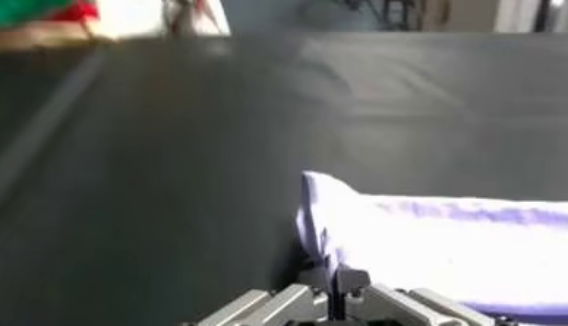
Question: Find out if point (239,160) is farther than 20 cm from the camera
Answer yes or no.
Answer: yes

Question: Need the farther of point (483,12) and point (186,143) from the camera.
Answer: point (483,12)

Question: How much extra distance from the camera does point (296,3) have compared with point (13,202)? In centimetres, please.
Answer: 313.7

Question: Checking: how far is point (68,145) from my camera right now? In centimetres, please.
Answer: 38.0

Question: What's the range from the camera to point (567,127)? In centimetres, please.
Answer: 39.1

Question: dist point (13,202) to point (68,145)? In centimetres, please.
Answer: 7.0

